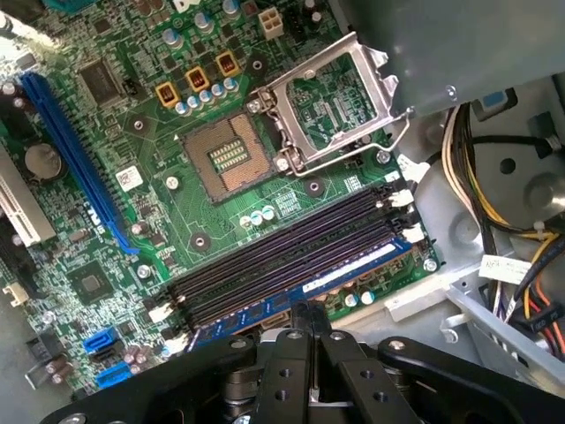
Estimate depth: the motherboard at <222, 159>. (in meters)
0.201 meters or so.
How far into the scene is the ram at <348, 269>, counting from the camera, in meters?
Estimated at 0.185 meters.
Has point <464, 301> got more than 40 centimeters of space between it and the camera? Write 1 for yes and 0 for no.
0
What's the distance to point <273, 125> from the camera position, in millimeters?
It's roughly 198 millimeters from the lens.
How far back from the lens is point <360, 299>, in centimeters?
It's roughly 21.2 centimeters from the lens.
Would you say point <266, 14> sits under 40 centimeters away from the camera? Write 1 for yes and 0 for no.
1
